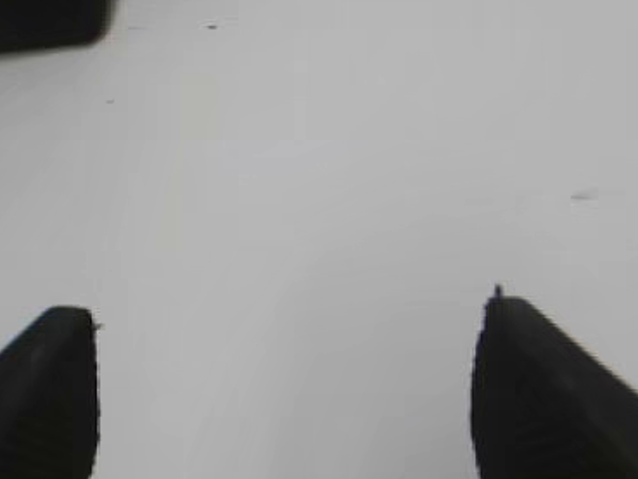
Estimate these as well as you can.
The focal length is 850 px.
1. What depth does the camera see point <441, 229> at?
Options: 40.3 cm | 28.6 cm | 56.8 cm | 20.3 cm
40.3 cm
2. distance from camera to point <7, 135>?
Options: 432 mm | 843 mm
432 mm
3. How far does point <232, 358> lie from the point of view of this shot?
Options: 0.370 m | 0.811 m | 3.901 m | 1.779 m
0.370 m
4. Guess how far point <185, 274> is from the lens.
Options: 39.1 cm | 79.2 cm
39.1 cm
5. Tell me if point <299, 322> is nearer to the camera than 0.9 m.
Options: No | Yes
Yes
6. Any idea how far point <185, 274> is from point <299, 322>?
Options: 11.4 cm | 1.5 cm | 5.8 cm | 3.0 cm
5.8 cm
